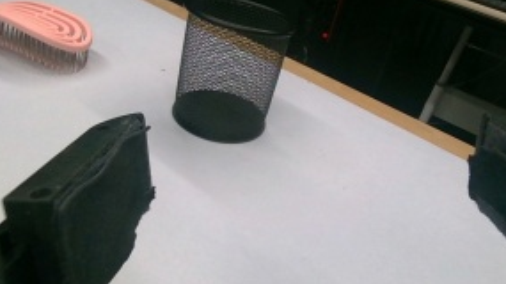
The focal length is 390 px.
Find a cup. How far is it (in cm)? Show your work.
Position in the image: (229, 68)
Endpoints: (181, 62), (278, 77)
Span in pixels = √((278 − 181)² + (77 − 62)²) = 98 px
True span ≈ 7.7 cm
Depth = focal length × true span ÷ span in pixels = 390 × 7.7 ÷ 98 = 30.6 cm
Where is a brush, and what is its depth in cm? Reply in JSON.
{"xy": [27, 27], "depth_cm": 32.6}
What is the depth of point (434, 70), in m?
1.618
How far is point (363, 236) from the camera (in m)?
0.256
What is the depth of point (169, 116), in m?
0.327
